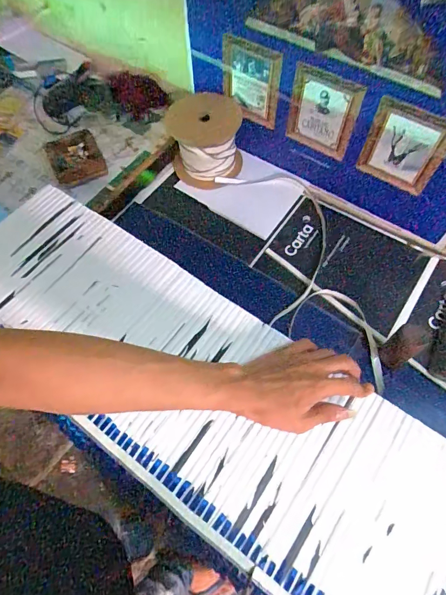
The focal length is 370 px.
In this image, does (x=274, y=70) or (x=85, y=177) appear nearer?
(x=274, y=70)

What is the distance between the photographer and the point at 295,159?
0.816m

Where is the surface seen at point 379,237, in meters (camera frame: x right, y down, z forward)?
(0.317, -0.122, 0.756)

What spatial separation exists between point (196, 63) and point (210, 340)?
699 mm

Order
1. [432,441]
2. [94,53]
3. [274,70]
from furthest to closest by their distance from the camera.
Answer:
1. [94,53]
2. [274,70]
3. [432,441]

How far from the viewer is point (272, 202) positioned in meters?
0.825

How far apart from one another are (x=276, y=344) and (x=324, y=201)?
0.459m

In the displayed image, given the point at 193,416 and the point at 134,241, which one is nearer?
the point at 193,416

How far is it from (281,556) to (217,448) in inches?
4.61

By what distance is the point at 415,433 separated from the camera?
422mm

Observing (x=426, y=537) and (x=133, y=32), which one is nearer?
(x=426, y=537)

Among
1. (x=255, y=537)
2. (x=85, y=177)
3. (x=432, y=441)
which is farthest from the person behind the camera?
(x=85, y=177)

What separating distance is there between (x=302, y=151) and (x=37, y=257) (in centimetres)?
56.6

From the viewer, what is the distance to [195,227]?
768 mm

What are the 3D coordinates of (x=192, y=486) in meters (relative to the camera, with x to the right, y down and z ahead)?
(-0.032, 0.201, 0.397)

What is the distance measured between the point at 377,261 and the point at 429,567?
51.1 cm

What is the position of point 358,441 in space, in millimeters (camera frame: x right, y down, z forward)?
(152, 161, 418)

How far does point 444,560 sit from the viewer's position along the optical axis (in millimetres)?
366

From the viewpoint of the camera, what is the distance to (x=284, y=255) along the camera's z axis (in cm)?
75.3

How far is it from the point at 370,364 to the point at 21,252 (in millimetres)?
570

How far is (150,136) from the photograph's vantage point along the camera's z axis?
848 millimetres

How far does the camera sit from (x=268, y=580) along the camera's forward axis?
357 mm

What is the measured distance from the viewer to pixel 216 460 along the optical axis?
410 mm
